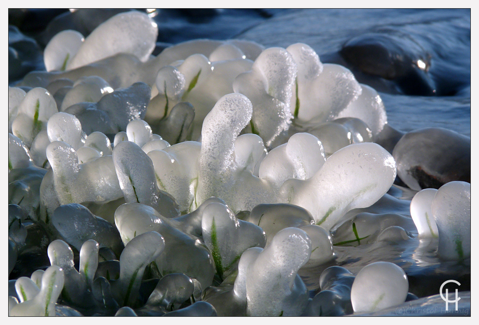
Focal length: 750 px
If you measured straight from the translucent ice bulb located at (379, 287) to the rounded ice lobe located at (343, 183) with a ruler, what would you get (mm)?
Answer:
111
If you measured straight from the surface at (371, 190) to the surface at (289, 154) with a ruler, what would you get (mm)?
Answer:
75
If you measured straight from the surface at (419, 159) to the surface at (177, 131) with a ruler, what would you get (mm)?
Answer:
235
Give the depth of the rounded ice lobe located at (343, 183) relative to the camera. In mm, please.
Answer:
533
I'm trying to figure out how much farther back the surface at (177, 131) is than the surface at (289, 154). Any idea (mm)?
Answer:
110
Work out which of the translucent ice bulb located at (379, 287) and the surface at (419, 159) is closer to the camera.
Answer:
translucent ice bulb located at (379, 287)
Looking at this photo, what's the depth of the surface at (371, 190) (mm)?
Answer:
529
